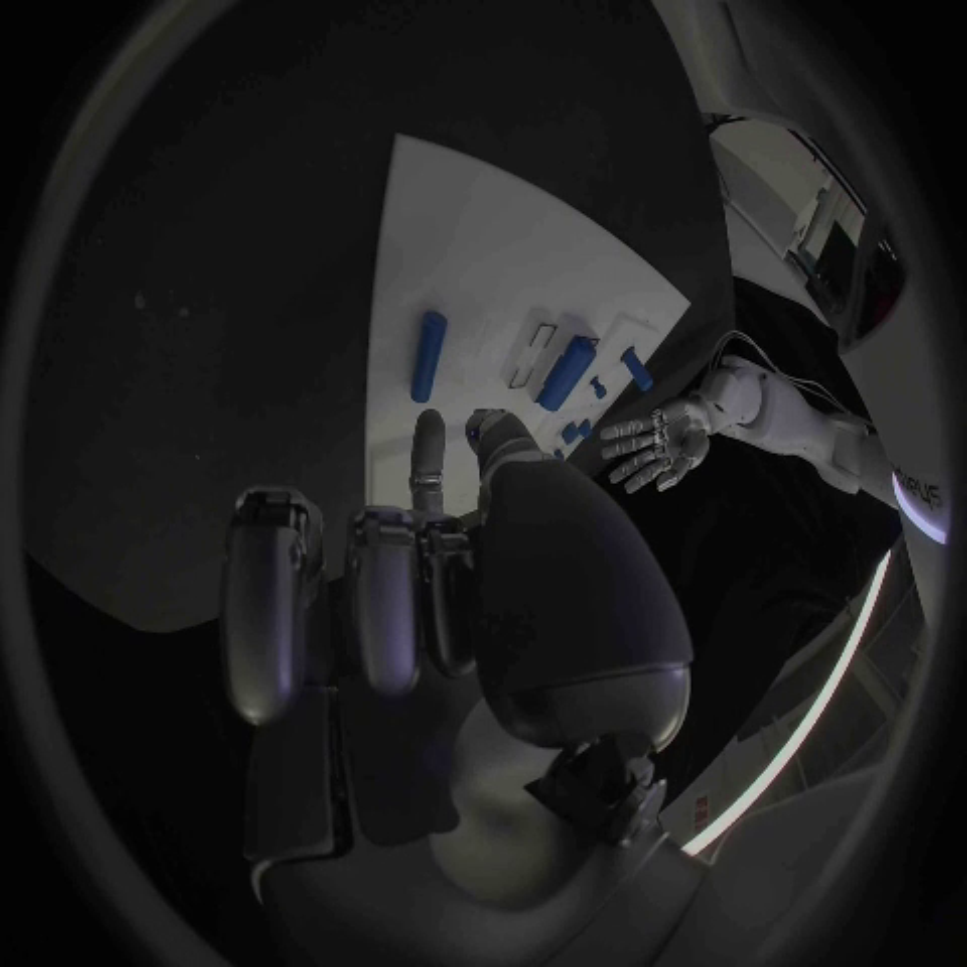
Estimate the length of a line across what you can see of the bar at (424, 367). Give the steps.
Real size: about 4.8 cm
Edges: (417, 402), (436, 313)
Size in pixels = sqrt((436 - 417)^2 + (402 - 313)^2) = 91 px
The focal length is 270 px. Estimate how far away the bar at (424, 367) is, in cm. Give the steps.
Distance = focal length * real size / size in pixels = 270 * 4.8 / 91 = 14.2 cm
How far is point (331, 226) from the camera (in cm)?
8.4
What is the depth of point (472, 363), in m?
0.187
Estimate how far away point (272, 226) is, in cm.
7.1
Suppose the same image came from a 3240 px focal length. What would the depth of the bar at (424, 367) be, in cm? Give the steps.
Distance = focal length * real size / size in pixels = 3240 * 4.8 / 91 = 170.9 cm
